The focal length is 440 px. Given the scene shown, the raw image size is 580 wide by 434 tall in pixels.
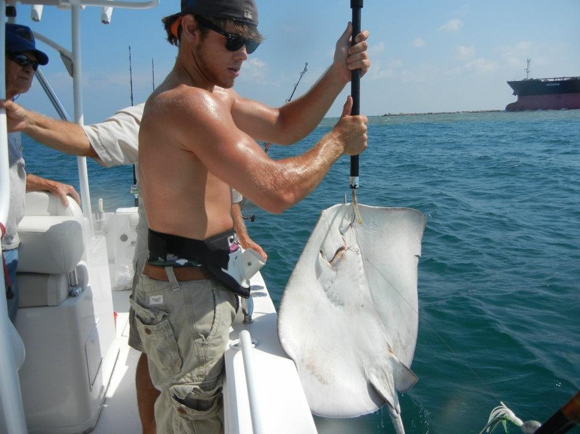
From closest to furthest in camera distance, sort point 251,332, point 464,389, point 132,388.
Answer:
1. point 251,332
2. point 132,388
3. point 464,389

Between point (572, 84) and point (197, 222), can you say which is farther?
point (572, 84)

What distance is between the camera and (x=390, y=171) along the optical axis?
14195mm

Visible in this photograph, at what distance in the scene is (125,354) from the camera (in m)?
2.61

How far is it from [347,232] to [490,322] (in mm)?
2963

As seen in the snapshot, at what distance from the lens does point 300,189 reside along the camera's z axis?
1.44 m

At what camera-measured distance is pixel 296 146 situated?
71.5 ft

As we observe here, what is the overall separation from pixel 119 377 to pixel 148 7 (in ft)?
6.39

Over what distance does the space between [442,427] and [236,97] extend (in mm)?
2386

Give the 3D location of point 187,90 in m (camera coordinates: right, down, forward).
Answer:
(-0.31, -0.38, 1.35)

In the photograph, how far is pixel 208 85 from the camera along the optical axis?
159cm

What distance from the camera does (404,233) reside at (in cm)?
209

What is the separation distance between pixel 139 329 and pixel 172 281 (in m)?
0.21

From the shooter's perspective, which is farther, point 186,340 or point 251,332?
point 251,332

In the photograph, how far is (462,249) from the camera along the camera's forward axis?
6.40 m

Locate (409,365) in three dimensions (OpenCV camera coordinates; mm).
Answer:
(533, 664, 1989)

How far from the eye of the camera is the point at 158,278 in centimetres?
158

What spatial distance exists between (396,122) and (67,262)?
75.9 metres

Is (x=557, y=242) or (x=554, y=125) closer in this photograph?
(x=557, y=242)

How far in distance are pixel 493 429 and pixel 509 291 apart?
2515 mm

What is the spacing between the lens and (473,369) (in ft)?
11.7

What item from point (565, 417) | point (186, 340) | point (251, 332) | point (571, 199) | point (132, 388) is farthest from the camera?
point (571, 199)

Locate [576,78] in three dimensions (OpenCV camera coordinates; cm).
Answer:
(3881, -1881, 6034)
